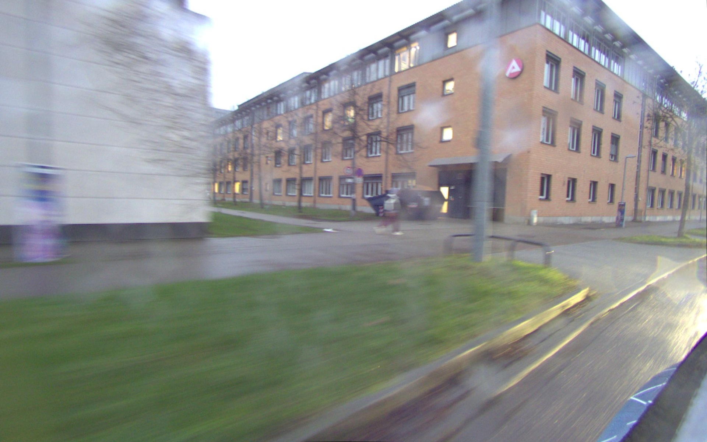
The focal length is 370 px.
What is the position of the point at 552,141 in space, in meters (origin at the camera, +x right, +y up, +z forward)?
(12.76, 4.55, 22.88)

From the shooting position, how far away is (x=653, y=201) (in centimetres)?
3628

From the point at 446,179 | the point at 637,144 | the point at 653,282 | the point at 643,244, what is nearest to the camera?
the point at 653,282

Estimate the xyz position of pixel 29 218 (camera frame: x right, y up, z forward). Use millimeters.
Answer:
(-5295, -20, 6059)

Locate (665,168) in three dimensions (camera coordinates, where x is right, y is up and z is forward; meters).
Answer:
(33.29, 4.90, 38.37)

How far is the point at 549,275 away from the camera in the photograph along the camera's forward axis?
243 inches

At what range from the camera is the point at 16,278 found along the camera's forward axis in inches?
197

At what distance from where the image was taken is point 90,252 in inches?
281

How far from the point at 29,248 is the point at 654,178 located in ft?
147

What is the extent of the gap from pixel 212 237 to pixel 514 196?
1793cm

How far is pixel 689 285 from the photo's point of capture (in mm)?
7224

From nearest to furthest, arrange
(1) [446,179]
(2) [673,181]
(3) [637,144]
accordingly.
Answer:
(1) [446,179] < (3) [637,144] < (2) [673,181]

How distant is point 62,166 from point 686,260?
16472 millimetres

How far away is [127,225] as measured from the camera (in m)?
9.02

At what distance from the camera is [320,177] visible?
39079mm

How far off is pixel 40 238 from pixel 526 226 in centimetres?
1868

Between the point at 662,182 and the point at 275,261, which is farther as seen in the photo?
the point at 662,182

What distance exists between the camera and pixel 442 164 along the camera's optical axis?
25.9 meters

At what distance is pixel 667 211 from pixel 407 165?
30511mm

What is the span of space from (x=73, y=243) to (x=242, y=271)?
510cm

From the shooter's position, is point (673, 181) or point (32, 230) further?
point (673, 181)

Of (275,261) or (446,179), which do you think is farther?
(446,179)

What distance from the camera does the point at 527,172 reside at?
21.0 meters
